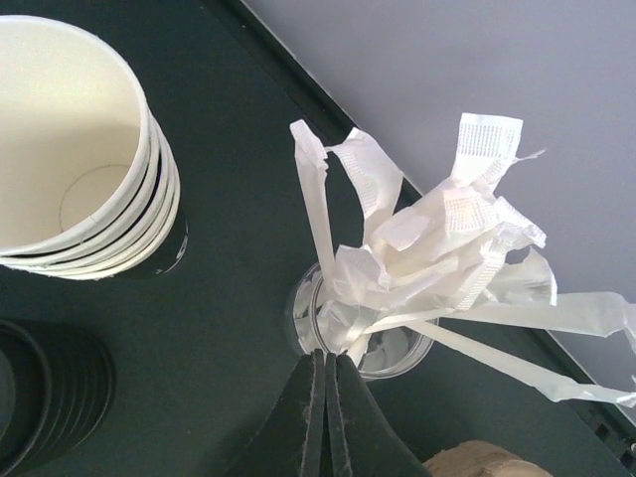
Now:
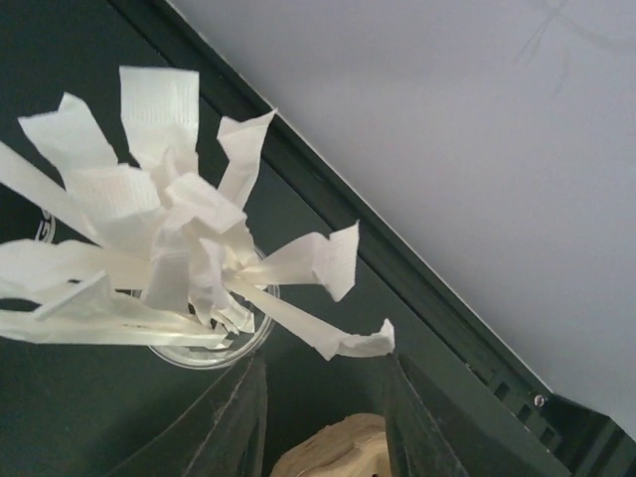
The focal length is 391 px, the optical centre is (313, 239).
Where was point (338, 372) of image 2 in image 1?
[441, 398]
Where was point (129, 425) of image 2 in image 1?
[245, 435]
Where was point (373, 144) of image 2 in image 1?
hidden
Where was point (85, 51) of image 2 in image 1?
[218, 85]
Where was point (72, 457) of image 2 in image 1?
[192, 460]
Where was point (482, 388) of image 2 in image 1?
[584, 427]
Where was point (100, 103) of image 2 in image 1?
[229, 131]
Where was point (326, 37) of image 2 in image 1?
[456, 80]
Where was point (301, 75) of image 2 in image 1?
[417, 112]
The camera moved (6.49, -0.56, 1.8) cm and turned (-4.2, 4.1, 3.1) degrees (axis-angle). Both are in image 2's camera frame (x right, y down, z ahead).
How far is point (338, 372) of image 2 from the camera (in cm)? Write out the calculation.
Same point in image 1: (441, 398)
Lens distortion: small
With the camera's turn undone = (441, 398) rotated by (4.2, -4.1, -3.1) degrees = (415, 357)
Disparity in x = 415 − 338 = 77 px
Pixels from centre = 415 − 313 = 102 px
Depth = (focal length × move right − pixels from centre × move ahead) ÷ disparity = (391 × 6.49 − 102 × 1.8) ÷ 77 = (2537.59 − 183.6) ÷ 77 = 2353.99 ÷ 77 = 30.6 cm
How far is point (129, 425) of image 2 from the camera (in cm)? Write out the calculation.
Same point in image 1: (245, 435)
Lens distortion: small
With the camera's turn undone = (245, 435) rotated by (4.2, -4.1, -3.1) degrees = (228, 407)
Disparity in x = 228 − 129 = 99 px
Pixels from centre = 228 − 313 = -85 px
Depth = (focal length × move right − pixels from centre × move ahead) ÷ disparity = (391 × 6.49 − (-85) × 1.8) ÷ 99 = (2537.59 − (-153)) ÷ 99 = 2690.59 ÷ 99 = 27.2 cm
